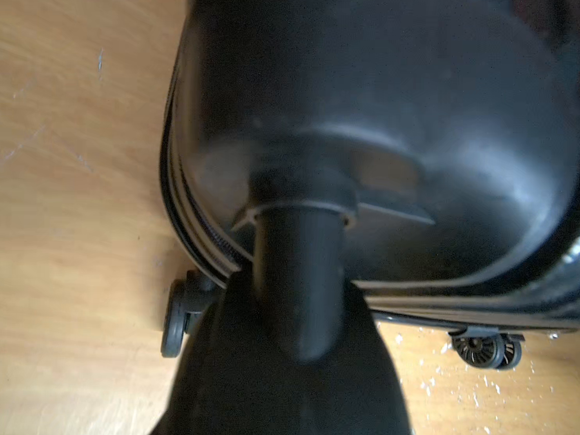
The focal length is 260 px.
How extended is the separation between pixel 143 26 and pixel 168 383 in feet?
0.998

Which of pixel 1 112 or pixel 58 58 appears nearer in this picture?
pixel 1 112

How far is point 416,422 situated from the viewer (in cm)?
31.4

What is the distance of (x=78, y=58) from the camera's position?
0.683ft

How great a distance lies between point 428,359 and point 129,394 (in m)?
0.325

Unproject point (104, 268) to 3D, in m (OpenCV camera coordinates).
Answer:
(-0.148, 0.038, 0.196)

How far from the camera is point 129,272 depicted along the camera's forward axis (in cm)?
20.4

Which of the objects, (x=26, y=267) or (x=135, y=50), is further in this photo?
(x=135, y=50)

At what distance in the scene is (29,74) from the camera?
190mm

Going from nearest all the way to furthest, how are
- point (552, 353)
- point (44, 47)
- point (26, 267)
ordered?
point (26, 267) → point (44, 47) → point (552, 353)

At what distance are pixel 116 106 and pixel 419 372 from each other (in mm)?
415

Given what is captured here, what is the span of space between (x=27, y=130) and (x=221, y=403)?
25.9 cm

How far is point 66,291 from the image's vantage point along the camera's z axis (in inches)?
7.22

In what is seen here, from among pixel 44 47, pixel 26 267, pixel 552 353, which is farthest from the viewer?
pixel 552 353

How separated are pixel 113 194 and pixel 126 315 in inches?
3.67

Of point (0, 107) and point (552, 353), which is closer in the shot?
point (0, 107)

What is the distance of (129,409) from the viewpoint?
0.192 m

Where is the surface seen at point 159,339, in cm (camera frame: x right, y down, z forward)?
(-10.8, 9.3, 20.8)

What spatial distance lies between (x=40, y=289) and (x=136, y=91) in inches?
6.70

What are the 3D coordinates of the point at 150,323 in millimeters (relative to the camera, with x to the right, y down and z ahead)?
(-115, 81, 206)

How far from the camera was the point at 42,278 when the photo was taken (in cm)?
17.8

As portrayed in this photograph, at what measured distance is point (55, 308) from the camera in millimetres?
179

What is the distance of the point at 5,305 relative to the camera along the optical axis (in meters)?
0.166
